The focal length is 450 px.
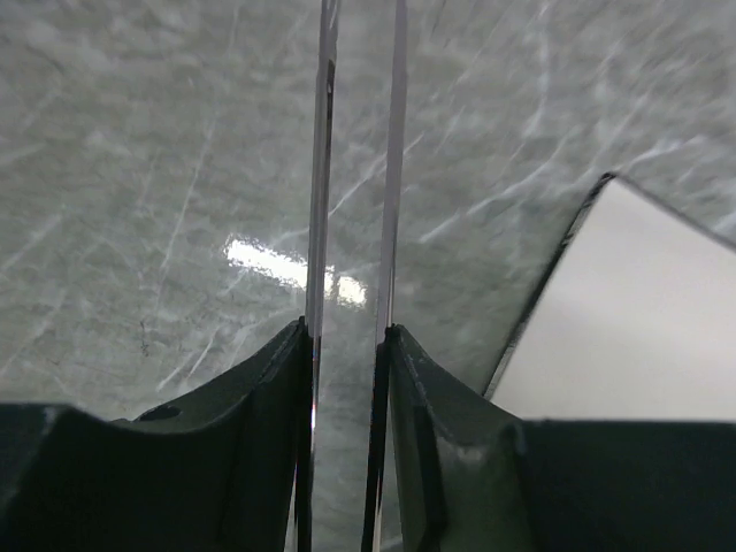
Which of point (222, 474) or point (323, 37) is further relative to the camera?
point (323, 37)

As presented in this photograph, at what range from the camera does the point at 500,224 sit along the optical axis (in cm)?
23.5

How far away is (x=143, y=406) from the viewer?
0.218m

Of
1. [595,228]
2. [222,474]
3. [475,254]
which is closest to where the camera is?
[222,474]

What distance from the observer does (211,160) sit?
0.770 feet

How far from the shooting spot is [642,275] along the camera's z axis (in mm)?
214

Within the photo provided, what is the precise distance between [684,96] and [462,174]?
135 mm

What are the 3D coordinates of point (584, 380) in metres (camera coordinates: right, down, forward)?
(0.103, 0.048, 0.212)

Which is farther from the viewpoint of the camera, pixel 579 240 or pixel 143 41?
pixel 143 41

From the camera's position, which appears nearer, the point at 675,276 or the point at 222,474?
the point at 222,474

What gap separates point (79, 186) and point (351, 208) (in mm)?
141

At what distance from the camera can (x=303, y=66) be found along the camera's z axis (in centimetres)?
24.3

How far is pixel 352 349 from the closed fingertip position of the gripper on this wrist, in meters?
0.077

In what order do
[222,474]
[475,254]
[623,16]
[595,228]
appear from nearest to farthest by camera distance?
1. [222,474]
2. [595,228]
3. [475,254]
4. [623,16]

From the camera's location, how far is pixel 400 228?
0.233 metres

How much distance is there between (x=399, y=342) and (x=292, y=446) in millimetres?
41

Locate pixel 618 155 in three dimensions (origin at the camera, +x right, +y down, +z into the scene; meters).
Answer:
(0.137, -0.067, 0.242)

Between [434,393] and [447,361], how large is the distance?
0.142 meters

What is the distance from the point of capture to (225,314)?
225mm

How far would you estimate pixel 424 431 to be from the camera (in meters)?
0.069

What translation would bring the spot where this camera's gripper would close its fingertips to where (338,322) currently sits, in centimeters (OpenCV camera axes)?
(-0.8, 0.4, 7.7)

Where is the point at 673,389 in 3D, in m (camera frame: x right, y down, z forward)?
(0.148, 0.053, 0.214)

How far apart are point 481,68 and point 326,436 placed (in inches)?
8.31

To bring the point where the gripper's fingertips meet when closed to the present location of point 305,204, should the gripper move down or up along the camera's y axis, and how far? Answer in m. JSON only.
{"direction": "up", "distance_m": 0.056}

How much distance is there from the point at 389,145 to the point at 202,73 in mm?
108

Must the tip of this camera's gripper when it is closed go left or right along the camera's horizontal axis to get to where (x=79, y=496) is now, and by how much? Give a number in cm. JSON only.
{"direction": "left", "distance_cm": 1.9}

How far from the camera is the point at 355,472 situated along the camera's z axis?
21.7cm
